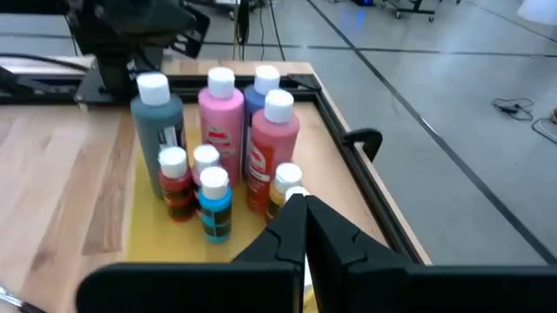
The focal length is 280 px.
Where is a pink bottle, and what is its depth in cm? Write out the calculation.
Position in the image: (221, 98)
Edge pixels: (201, 126), (242, 126)
Apparent size = 242 - 201 = 41 px
Actual size: about 4.6 cm
Depth = focal length * actual size / apparent size = 280 * 4.6 / 41 = 31.4 cm
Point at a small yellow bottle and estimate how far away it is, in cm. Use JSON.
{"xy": [289, 170], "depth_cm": 29.3}
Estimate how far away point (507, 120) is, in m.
2.447
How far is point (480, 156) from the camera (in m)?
2.026
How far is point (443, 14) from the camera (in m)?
4.654
